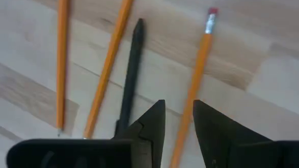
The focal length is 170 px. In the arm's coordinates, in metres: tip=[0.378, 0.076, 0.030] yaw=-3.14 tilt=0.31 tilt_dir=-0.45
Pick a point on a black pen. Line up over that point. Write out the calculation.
Black pen: at (131, 71)
Spot straight below the gripper: (188, 88)
Error right in the picture ≈ -0.052 m
Error up in the picture ≈ 0.013 m
Picture right, in the arm's axes = (cos(yaw), sin(yaw)) = (cos(-3.14), sin(-3.14)) = (-1.000, -0.002)
Picture up, in the arm's axes = (-sin(yaw), cos(yaw)) = (0.002, -1.000)
Move = error right * picture right + error up * picture up = -0.052 * (-1.000, -0.002) + 0.013 * (0.002, -1.000) = (0.052, -0.013) m
New position = tip + move = (0.378, 0.076) + (0.052, -0.013) = (0.430, 0.063) m
Length of the move = sqrt(0.052^2 + (-0.013)^2) = 0.054 m
Lined up already (within 0.02 m)? 0.054 >= 0.02, so no
